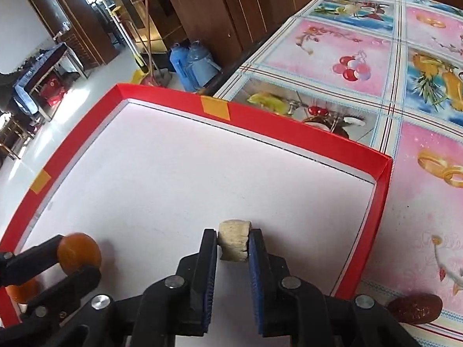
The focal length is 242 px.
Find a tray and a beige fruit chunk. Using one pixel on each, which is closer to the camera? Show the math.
Tray: at (296, 132), depth ≈ 14.3 cm
Beige fruit chunk: at (233, 241), depth ≈ 12.2 cm
Depths: 12.2 < 14.3
Answer: beige fruit chunk
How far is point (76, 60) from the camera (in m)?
2.77
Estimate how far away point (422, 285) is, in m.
0.09
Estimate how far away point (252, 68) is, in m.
0.23
